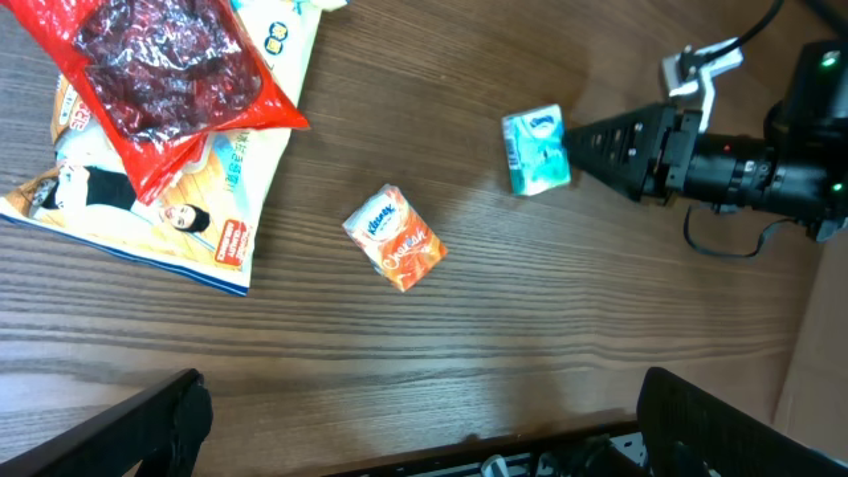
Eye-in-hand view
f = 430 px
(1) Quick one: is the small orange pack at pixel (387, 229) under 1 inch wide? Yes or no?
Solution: no
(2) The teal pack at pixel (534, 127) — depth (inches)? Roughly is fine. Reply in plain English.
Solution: 15 inches or so.
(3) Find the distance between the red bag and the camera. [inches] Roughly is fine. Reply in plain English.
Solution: Looks like 9 inches.
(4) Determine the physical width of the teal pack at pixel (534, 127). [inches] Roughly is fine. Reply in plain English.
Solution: It's about 2 inches across.
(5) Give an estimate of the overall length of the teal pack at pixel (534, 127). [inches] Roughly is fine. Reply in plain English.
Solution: 3 inches or so.
